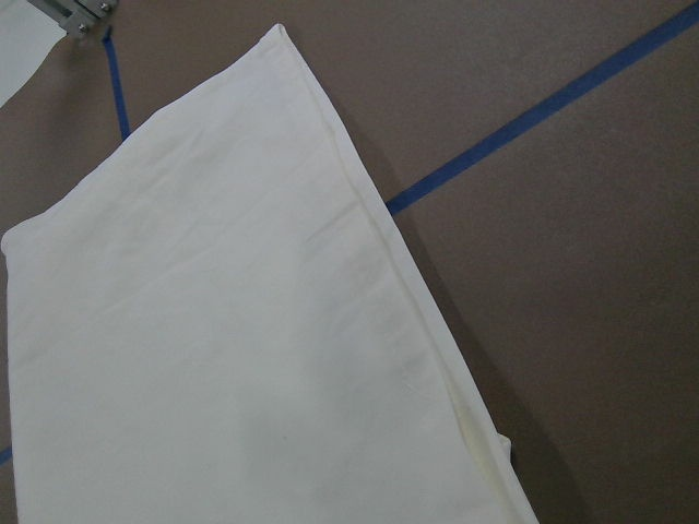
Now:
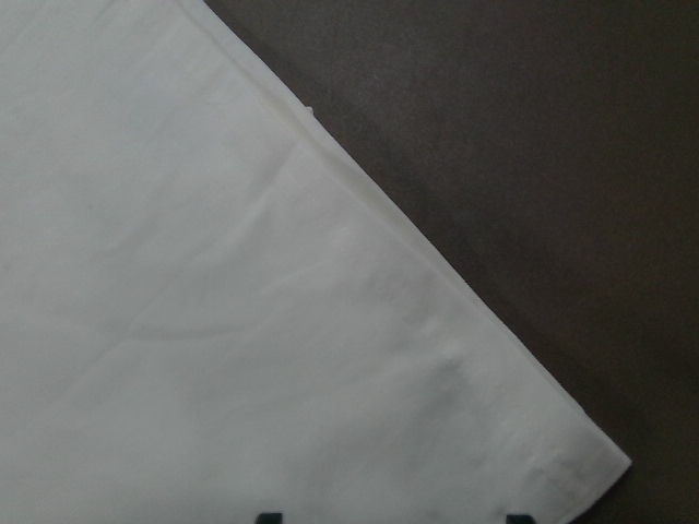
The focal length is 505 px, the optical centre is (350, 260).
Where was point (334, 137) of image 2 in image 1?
[530, 487]
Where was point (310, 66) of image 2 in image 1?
[515, 388]
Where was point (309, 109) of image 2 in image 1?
[506, 442]
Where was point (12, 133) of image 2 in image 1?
[225, 332]
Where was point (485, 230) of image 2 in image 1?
out of view
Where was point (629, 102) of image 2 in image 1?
out of view
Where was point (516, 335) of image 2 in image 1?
out of view
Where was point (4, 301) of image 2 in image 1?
[205, 506]
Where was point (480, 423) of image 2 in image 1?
out of view
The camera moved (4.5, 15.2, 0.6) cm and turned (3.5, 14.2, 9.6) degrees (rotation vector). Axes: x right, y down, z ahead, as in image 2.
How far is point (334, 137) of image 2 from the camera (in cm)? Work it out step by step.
In image 1: (530, 487)
Lens distortion: small
Corrected for the turn = (530, 487) rotated by (-3.5, -14.2, -9.6) degrees = (437, 487)
Shift in y = 487 - 137 = 350 px
Pixels from centre = 487 - 260 = 227 px
Depth = (focal length * move down - pixels from centre * move ahead) / shift = (505 * 15.2 - 227 * 0.6) / 350 = (7676 - 136.2) / 350 = 7539.8 / 350 = 21.5 cm
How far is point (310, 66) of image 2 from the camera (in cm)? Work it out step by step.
In image 1: (515, 388)
Lens distortion: small
Corrected for the turn = (515, 388) rotated by (-3.5, -14.2, -9.6) degrees = (407, 395)
Shift in y = 395 - 66 = 329 px
Pixels from centre = 395 - 260 = 135 px
Depth = (focal length * move down - pixels from centre * move ahead) / shift = (505 * 15.2 - 135 * 0.6) / 329 = (7676 - 81) / 329 = 7595 / 329 = 23.1 cm
